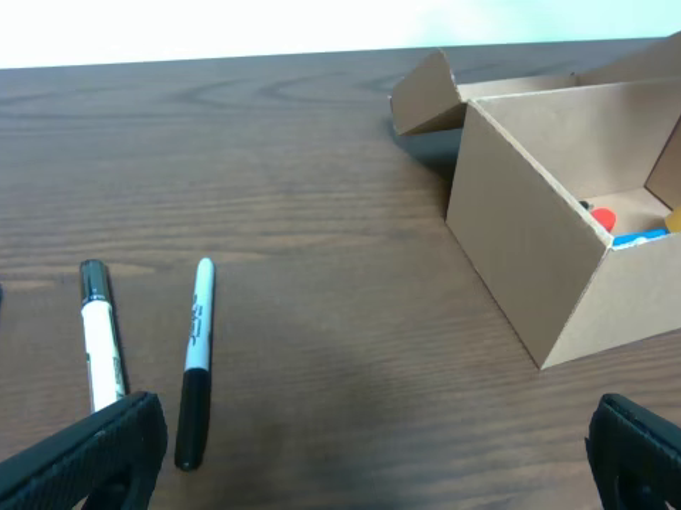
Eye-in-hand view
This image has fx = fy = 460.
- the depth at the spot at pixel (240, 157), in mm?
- 411 millimetres
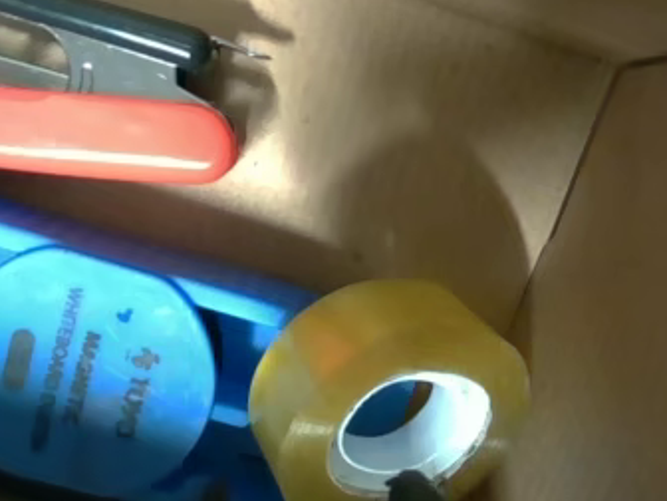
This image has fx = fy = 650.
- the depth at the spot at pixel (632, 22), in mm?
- 124 millimetres
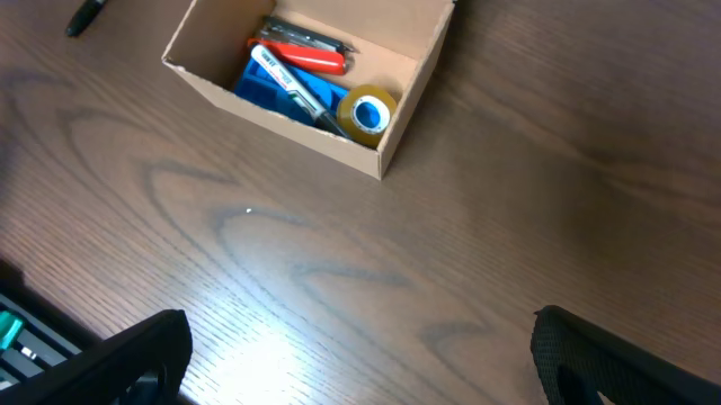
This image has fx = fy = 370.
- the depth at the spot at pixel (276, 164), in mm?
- 370 millimetres
